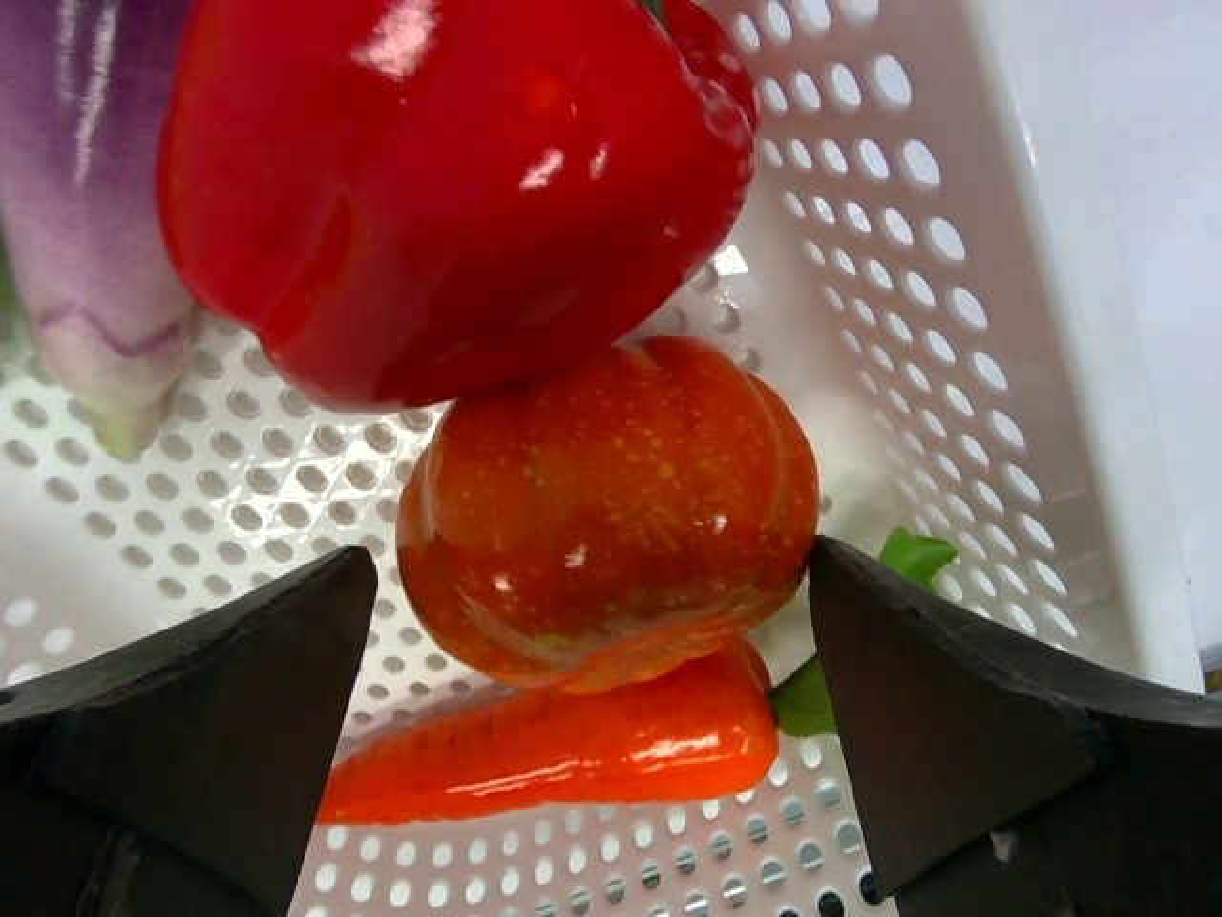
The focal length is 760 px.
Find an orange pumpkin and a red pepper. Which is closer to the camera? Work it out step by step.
Orange pumpkin: at (608, 514), depth ≈ 11.8 cm
Red pepper: at (440, 195), depth ≈ 9.4 cm
Depths: 9.4 < 11.8
Closer to the camera: red pepper
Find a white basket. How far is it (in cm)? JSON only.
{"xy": [919, 276], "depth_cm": 11.9}
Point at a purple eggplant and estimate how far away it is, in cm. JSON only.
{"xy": [86, 65], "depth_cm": 10.8}
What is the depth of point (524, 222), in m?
0.10
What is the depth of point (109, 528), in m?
0.19
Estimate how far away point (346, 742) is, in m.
0.23
